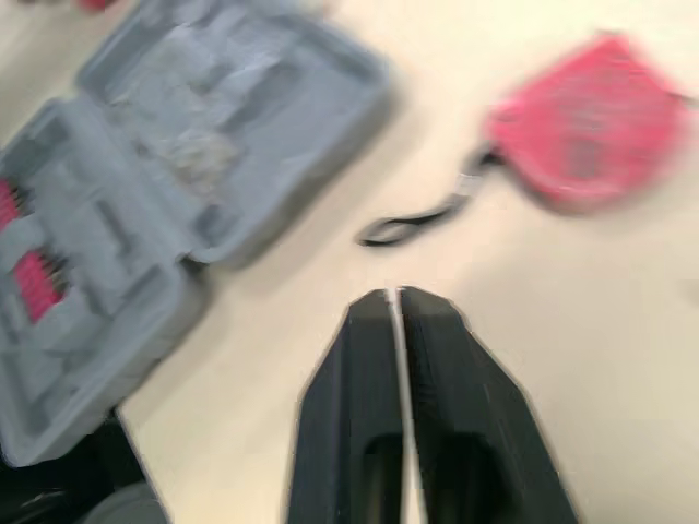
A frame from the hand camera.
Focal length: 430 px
Query: Compute the depth of the surface at 80,74 in camera coordinates. (Unit: cm) Roughly is fine.
Result: 28 centimeters.
Query: What is the distance between the surface at 601,47 and the surface at 80,74, measured point to point in cm? Roughly is fine.
Result: 30 centimeters.
Query: Tell me the distance from the viewpoint to the surface at 31,209. (Unit: cm) Roughly is fine.
Result: 28 centimeters.
